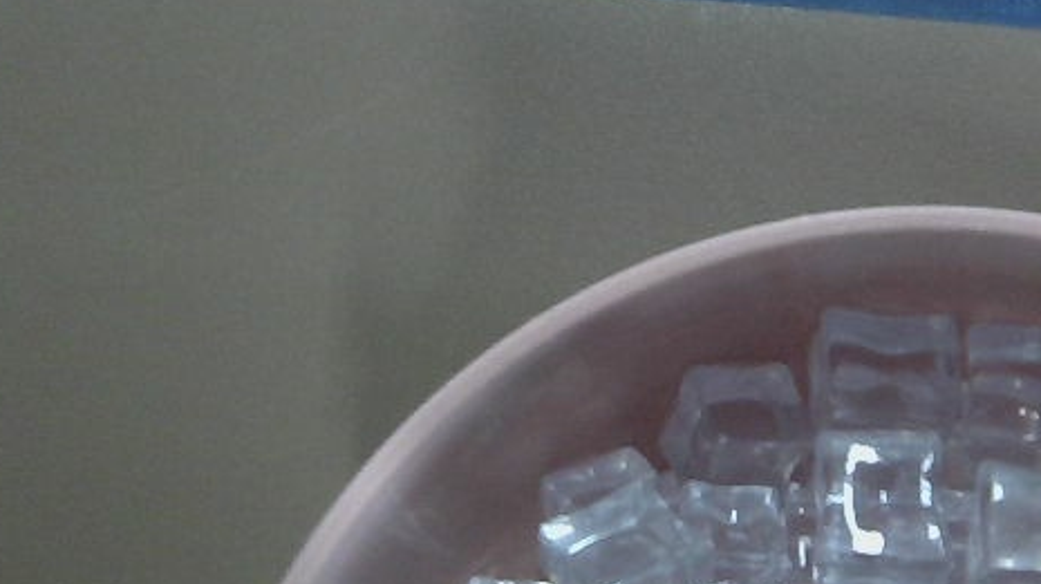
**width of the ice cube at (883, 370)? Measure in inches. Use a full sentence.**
Measured across, the ice cube at (883, 370) comes to 1.0 inches.

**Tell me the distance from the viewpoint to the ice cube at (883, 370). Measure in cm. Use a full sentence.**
The range from the camera to the ice cube at (883, 370) is 18.6 centimeters.

